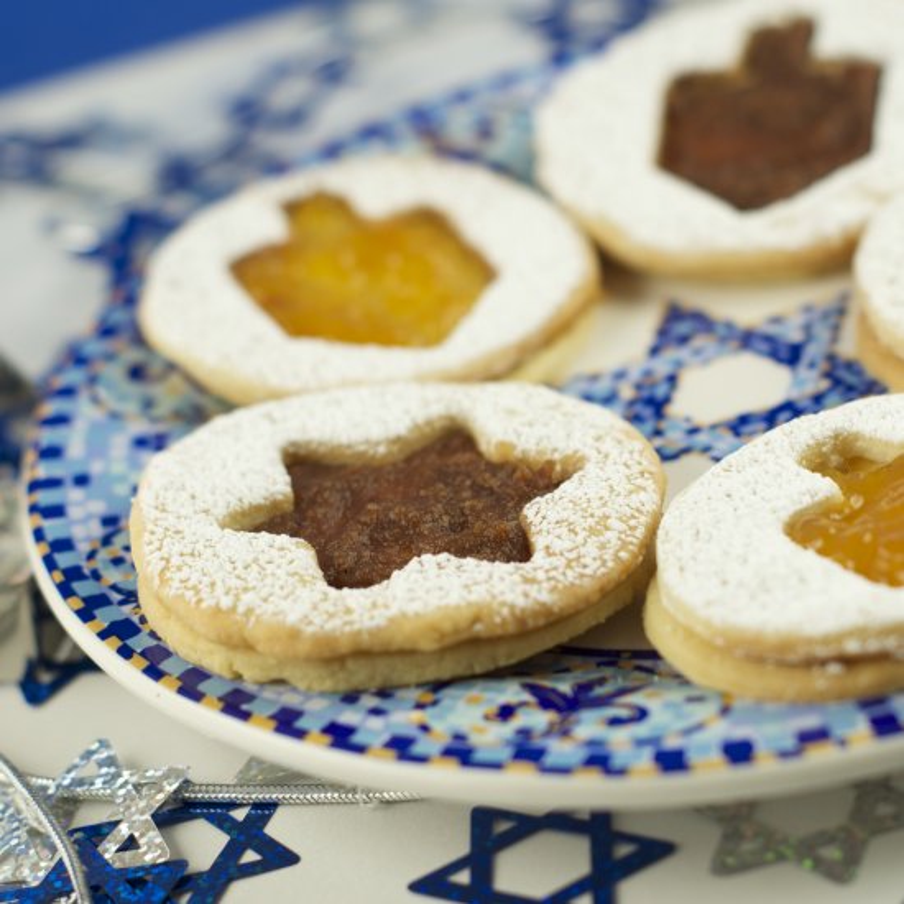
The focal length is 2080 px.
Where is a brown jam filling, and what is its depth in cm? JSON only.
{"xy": [410, 510], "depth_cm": 24.7}
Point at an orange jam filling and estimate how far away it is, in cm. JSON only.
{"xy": [364, 276], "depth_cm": 30.5}
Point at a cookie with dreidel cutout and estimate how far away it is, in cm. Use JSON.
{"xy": [365, 280], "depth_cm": 30.4}
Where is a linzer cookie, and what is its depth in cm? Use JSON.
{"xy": [393, 531], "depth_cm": 24.4}
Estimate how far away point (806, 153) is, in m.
0.31
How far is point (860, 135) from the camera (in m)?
0.31
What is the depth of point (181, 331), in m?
0.30
